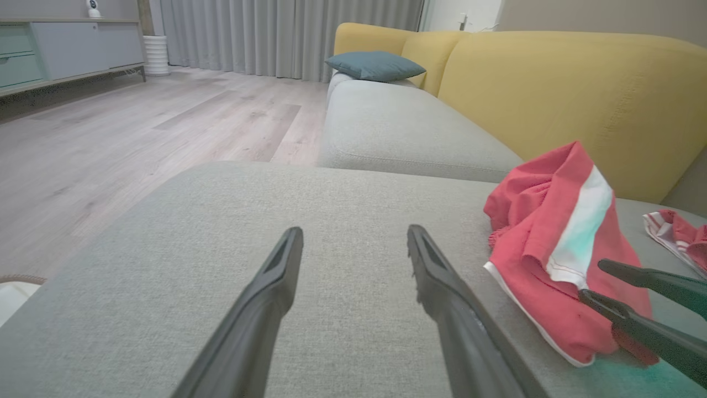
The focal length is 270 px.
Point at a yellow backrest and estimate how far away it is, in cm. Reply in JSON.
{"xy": [550, 87], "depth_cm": 71.7}
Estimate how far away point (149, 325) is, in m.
0.198
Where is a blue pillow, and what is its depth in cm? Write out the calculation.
Pixel: (367, 65)
Edges: (331, 66), (421, 66)
Apparent size = 421 - 331 = 90 px
Actual size ≈ 57.0 cm
Depth = focal length · actual size / apparent size = 270 · 57.0 / 90 = 171.0 cm
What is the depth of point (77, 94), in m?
1.862
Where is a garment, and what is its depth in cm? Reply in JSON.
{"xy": [550, 205], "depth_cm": 23.4}
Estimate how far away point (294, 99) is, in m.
2.470
